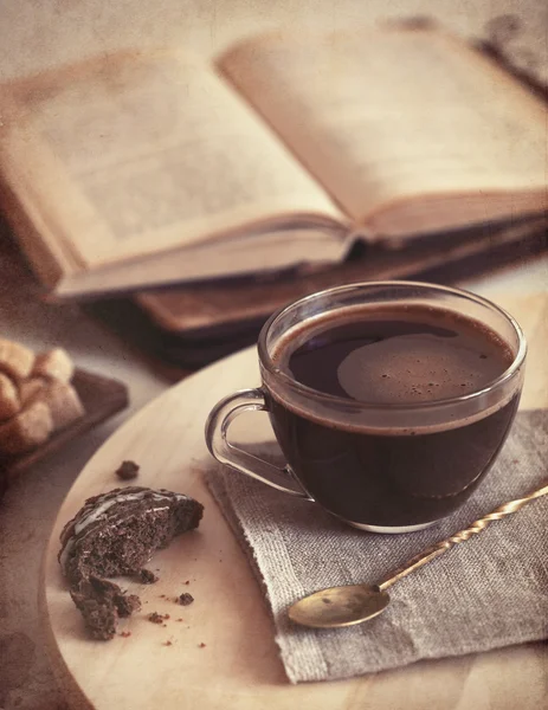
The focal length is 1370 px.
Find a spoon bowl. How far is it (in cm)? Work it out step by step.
Pixel: (340, 606)
Opposite edges: (289, 615), (389, 599)
Span in the image = √((389 − 289)² + (615 − 599)²) = 101 px
Physical span ≈ 3.1 cm
Distance from the camera = focal length × physical span / span in the image = 1370 × 3.1 / 101 = 42.0 cm
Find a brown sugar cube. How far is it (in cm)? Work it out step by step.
Pixel: (62, 404)
Opposite edges: (50, 382), (72, 421)
Span in the image = √((72 − 50)² + (421 − 382)²) = 45 px
Physical span ≈ 1.8 cm
Distance from the camera = focal length × physical span / span in the image = 1370 × 1.8 / 45 = 54.8 cm
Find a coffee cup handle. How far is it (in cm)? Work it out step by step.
Pixel: (240, 454)
Opposite edges: (218, 402), (307, 499)
Span in the image = √((307 − 218)² + (499 − 402)²) = 132 px
Physical span ≈ 4.4 cm
Distance from the camera = focal length × physical span / span in the image = 1370 × 4.4 / 132 = 45.7 cm
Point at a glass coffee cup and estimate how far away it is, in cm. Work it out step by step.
Pixel: (381, 400)
Opposite edges: (208, 445), (523, 362)
Span in the image = √((523 − 208)² + (445 − 362)²) = 326 px
Physical span ≈ 10.5 cm
Distance from the camera = focal length × physical span / span in the image = 1370 × 10.5 / 326 = 44.1 cm
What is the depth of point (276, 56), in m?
0.730
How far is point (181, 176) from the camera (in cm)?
67.0
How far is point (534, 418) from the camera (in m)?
0.495
